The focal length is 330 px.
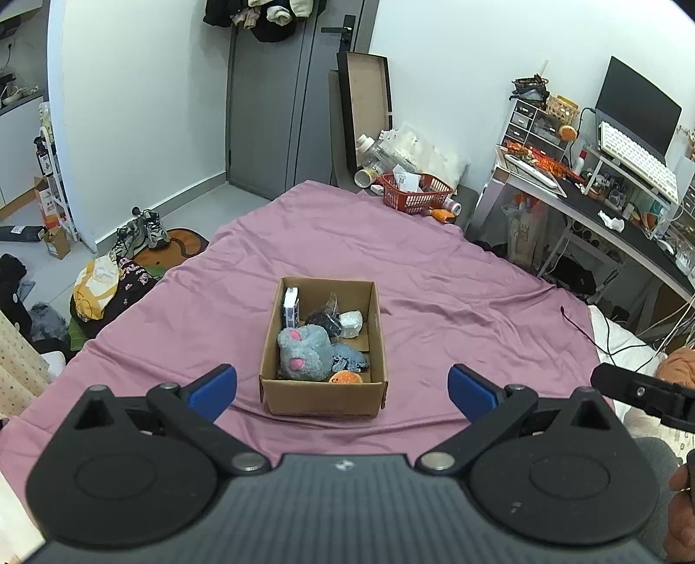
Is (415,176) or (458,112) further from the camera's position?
(458,112)

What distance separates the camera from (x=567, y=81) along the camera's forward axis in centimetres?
71.9

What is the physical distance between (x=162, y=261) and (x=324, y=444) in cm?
116.2

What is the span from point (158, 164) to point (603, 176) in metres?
1.83

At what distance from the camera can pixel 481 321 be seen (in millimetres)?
585

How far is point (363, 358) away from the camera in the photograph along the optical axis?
478 mm

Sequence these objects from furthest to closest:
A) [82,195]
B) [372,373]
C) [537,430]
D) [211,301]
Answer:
[82,195]
[211,301]
[372,373]
[537,430]

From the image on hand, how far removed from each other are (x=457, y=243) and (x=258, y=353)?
558mm

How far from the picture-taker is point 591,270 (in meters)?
1.06

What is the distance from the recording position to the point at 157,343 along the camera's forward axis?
0.47 metres

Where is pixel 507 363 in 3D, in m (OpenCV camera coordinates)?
(0.299, 0.134, 0.527)

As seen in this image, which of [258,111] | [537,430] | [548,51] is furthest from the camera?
[258,111]

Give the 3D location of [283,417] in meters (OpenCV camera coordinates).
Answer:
(-0.082, 0.174, 0.415)

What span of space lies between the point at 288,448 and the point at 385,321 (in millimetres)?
282

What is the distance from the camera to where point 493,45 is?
792 millimetres

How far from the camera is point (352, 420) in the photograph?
16.54 inches

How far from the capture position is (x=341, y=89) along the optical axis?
85.3 cm

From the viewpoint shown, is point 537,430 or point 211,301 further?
point 211,301

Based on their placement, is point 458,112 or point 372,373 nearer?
point 372,373

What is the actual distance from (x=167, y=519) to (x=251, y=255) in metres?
0.64

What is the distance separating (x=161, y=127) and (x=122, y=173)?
0.28m

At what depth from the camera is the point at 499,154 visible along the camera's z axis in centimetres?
77.8

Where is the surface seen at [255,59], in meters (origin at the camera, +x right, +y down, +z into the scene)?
(-0.433, -1.130, 1.247)
